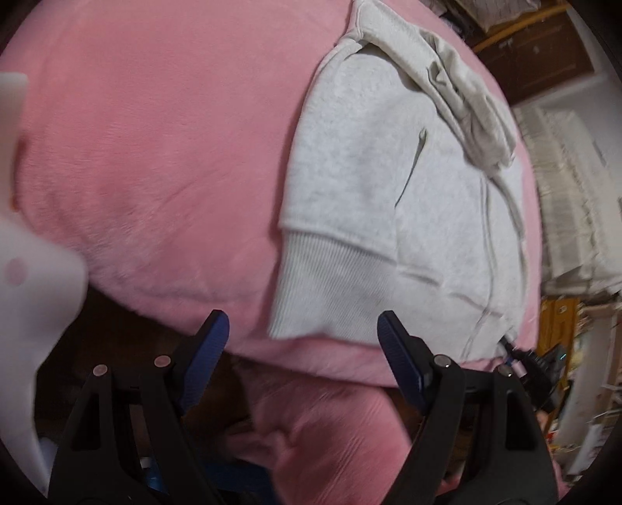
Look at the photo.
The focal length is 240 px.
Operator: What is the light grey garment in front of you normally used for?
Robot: Wearing on the upper body
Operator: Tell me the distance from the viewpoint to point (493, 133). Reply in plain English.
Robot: Estimated at 25.7 centimetres.
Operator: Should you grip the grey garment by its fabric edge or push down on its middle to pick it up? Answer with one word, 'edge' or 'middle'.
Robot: Edge
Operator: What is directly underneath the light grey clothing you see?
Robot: A pink plush blanket
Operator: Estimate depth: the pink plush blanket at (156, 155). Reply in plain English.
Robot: It's 12.8 centimetres away.
